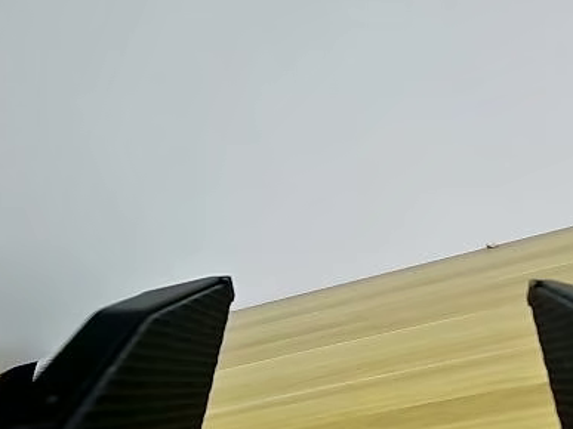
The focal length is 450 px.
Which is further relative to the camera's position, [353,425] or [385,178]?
[385,178]

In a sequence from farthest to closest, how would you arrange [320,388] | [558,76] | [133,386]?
1. [558,76]
2. [320,388]
3. [133,386]

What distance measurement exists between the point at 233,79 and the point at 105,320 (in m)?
0.745

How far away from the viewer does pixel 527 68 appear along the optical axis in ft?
2.113

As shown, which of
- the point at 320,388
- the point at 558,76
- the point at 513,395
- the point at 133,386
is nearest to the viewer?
the point at 133,386

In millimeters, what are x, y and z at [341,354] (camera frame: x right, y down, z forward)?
(57, 147, 458)

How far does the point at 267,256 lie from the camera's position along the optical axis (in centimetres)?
81.0

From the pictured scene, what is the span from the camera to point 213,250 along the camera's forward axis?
83.6cm

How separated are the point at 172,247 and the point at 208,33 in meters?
0.371

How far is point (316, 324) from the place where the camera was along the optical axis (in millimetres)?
584

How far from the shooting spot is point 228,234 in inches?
32.38

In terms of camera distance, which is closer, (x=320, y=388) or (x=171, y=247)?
(x=320, y=388)

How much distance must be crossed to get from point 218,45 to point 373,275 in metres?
0.456

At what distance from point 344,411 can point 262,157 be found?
51.8 cm

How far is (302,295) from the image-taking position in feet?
2.514

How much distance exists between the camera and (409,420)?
292mm

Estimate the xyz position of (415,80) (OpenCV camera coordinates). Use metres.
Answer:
(0.202, -0.210, 0.693)

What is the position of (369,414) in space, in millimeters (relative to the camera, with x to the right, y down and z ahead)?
(61, 149, 318)

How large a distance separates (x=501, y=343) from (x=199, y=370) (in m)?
0.344

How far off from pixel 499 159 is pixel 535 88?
0.381 feet

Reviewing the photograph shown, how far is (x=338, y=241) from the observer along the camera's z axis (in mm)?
769

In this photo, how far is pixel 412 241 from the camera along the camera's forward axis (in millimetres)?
733

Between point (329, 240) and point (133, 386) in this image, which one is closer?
point (133, 386)
